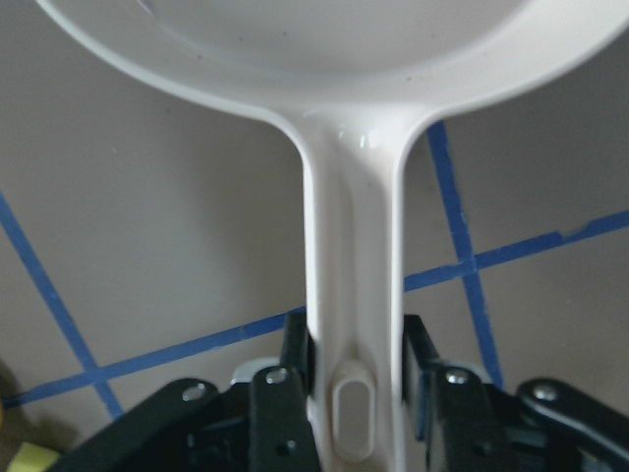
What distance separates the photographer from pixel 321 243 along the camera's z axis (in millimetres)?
149

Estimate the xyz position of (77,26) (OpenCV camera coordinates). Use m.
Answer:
(-0.072, -0.063, 0.136)

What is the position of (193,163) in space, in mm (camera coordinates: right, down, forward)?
(-72, -41, 260)

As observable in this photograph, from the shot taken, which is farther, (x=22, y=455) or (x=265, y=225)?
(x=22, y=455)

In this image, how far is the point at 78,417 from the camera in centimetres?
31.0

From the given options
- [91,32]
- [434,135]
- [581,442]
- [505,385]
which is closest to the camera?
[581,442]

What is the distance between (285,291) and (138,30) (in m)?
0.169

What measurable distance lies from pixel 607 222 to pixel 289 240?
19.3 cm

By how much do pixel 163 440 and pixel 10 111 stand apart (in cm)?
23.8

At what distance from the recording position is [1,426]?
0.310m

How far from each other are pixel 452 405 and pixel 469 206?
0.195 m

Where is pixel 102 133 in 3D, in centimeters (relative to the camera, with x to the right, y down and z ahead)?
(-12.1, -5.7, 25.4)

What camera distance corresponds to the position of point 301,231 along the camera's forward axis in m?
0.273

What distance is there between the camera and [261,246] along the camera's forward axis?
0.904 feet

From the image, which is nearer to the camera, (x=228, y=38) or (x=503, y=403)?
(x=503, y=403)

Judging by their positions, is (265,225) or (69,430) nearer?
(265,225)

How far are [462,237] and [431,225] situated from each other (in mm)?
20

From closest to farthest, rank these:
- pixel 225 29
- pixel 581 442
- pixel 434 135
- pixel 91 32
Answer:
1. pixel 581 442
2. pixel 91 32
3. pixel 225 29
4. pixel 434 135

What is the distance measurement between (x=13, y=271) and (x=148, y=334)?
0.090 metres

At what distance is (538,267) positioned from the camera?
0.923 feet

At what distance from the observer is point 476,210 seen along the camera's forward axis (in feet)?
0.894

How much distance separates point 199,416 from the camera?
97 millimetres

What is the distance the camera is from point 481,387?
100 millimetres
